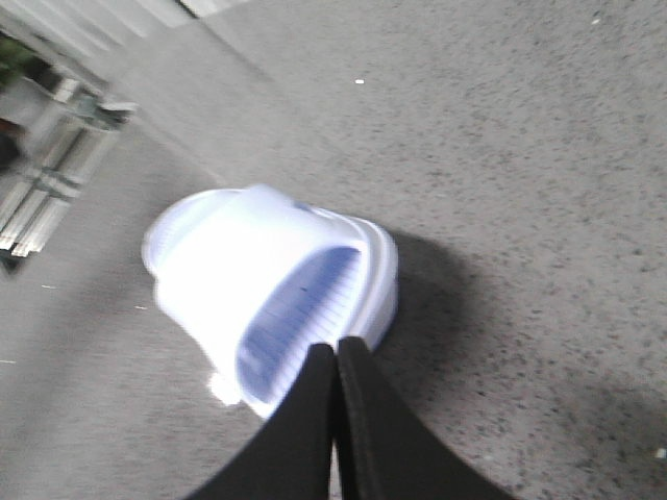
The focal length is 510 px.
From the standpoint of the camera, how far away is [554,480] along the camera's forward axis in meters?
0.192

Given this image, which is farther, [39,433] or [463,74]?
[39,433]

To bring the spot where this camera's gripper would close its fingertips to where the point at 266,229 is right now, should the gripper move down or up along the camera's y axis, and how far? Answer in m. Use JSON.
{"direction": "up", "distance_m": 0.036}

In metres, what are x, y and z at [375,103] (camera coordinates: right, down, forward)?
(0.029, -0.105, 0.396)

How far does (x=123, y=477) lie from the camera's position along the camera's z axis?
1.172 ft

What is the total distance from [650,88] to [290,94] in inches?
12.86

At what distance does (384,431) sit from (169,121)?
2.260 ft

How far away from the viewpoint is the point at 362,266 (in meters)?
0.210

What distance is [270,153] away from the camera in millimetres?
463

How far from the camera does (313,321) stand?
8.34 inches

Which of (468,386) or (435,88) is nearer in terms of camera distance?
(468,386)

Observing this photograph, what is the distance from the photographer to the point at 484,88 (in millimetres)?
326

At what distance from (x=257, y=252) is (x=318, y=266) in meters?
0.032

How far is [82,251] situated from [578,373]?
605mm

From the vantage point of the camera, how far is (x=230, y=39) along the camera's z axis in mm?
703

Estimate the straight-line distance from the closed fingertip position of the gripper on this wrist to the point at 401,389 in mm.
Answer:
145

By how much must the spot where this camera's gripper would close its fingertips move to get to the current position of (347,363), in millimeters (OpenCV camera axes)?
(1, -8, -18)

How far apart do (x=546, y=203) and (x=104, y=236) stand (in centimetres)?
53.5

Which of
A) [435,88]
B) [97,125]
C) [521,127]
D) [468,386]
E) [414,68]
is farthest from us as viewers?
[97,125]

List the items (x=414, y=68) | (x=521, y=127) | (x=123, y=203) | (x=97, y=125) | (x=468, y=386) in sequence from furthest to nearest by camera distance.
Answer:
1. (x=97, y=125)
2. (x=123, y=203)
3. (x=414, y=68)
4. (x=521, y=127)
5. (x=468, y=386)

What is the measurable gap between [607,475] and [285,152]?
0.340m

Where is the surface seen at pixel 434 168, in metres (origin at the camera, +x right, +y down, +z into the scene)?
(0.060, -0.044, 0.318)

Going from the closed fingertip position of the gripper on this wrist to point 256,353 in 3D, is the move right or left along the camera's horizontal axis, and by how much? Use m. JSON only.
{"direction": "left", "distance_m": 0.034}

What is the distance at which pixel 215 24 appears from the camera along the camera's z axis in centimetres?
78.7

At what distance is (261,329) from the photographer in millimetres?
214

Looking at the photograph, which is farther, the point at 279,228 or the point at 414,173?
the point at 414,173

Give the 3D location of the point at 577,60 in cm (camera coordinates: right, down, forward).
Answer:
(13.5, -10.0, 28.8)
